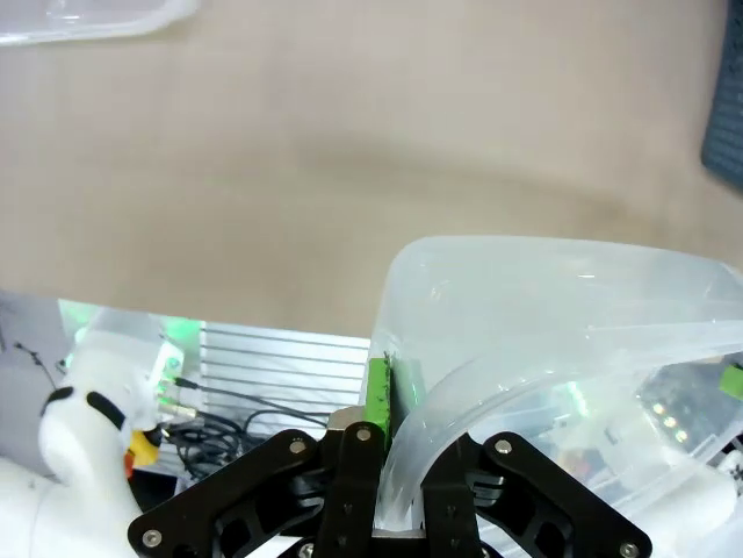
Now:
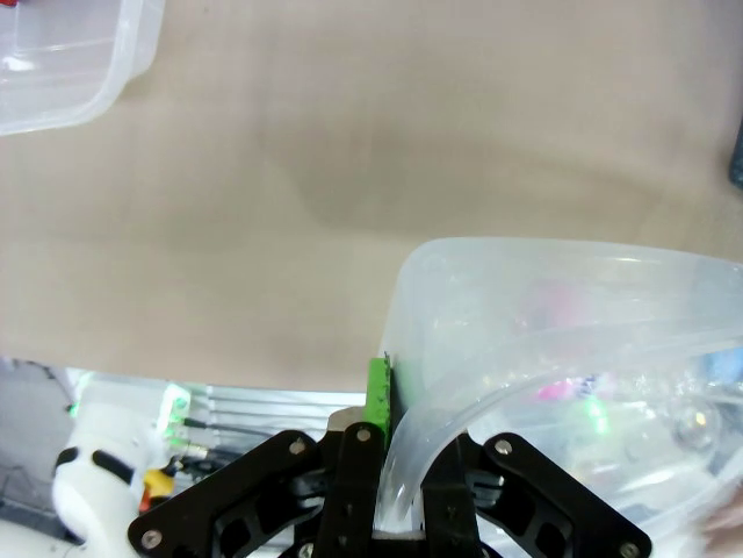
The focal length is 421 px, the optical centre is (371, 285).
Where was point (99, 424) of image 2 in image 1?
[94, 368]
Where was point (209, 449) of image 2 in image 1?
[198, 411]
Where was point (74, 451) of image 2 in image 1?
[69, 390]
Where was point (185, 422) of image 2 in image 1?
[176, 381]
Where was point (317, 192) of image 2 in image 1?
[327, 135]
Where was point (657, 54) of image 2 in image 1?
[627, 38]
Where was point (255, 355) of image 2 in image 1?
[257, 291]
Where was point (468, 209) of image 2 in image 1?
[458, 160]
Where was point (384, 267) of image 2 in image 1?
[382, 209]
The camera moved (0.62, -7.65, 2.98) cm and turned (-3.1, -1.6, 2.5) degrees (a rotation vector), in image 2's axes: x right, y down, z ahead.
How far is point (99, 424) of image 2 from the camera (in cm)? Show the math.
Same point in image 1: (94, 368)
Lens distortion: too large to triangulate
Depth ≈ 42.8 cm
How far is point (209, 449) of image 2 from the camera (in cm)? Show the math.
Same point in image 1: (198, 411)
Lens distortion: too large to triangulate
Depth ≈ 57.9 cm
